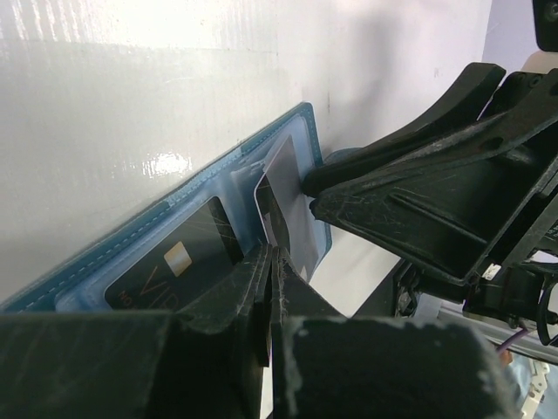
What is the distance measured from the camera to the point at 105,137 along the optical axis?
0.337ft

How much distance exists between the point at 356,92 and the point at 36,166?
0.19 metres

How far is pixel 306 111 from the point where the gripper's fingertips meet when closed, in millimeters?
81

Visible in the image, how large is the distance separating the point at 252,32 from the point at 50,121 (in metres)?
0.09

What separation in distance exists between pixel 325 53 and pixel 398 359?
19.0cm

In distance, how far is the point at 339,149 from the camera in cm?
22.5

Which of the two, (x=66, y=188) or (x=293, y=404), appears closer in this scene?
(x=293, y=404)

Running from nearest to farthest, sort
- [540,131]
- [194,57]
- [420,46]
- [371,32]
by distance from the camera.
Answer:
[194,57] → [540,131] → [371,32] → [420,46]

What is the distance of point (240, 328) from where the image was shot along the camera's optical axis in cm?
6.3

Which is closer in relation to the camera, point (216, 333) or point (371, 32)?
point (216, 333)

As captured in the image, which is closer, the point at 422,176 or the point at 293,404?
the point at 293,404

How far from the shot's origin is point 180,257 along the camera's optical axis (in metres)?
0.13

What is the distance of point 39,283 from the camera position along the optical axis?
0.10 meters

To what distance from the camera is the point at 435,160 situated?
15.1 cm

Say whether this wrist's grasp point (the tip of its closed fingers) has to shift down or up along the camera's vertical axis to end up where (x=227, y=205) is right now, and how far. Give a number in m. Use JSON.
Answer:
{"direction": "up", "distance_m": 0.019}

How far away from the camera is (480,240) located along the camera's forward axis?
15.8 cm

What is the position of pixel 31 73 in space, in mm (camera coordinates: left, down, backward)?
(63, -35, -85)

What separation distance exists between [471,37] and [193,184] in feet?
1.64

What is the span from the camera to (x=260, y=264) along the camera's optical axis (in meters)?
0.12

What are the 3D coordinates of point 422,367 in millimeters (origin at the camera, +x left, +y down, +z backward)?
(-13, 14, -31)

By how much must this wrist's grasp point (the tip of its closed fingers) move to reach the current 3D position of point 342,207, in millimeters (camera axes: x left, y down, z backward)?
(-33, -19, -12)

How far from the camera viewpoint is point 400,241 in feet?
0.55

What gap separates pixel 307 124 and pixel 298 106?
0.01 meters

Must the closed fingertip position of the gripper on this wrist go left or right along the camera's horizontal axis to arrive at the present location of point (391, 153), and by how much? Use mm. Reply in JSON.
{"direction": "right", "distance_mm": 64}

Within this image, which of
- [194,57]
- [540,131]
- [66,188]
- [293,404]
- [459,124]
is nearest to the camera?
[293,404]

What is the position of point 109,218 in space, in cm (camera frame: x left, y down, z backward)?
(5.6, 0.2, -10.9)

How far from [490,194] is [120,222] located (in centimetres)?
15.6
